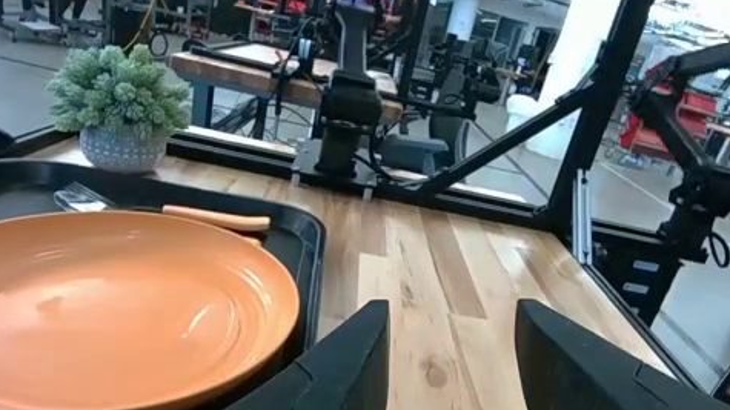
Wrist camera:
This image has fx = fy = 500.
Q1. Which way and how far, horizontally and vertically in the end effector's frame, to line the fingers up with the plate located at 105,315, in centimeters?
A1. left 23.8 and down 12.3

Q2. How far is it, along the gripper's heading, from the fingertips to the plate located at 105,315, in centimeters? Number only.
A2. 22.4

